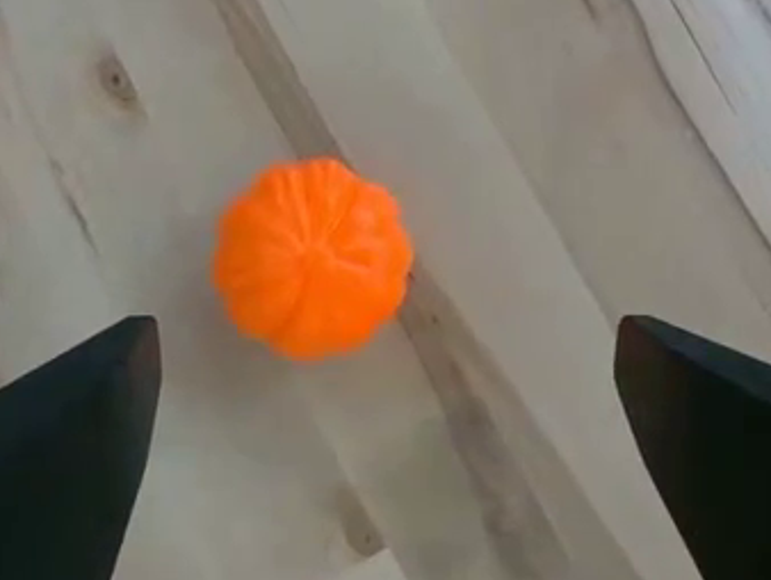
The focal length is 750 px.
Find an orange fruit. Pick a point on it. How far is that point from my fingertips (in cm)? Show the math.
Where the fingertips would meet: pixel (412, 347), depth ≈ 10.9 cm
Orange fruit: pixel (311, 259), depth ≈ 17.9 cm
Forward = object depth - fingertip depth = 17.9 - 10.9 = 7.0 cm
Right of the fingertips ≈ -1.8 cm
Down from the fingertips ≈ -0.9 cm
Total distance = √(forward² + right² + down²) = √(7.0² + (-1.8)² + (-0.9)²) = 7.3 cm
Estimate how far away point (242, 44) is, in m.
0.221
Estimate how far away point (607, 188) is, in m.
0.223
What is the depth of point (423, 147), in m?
0.221
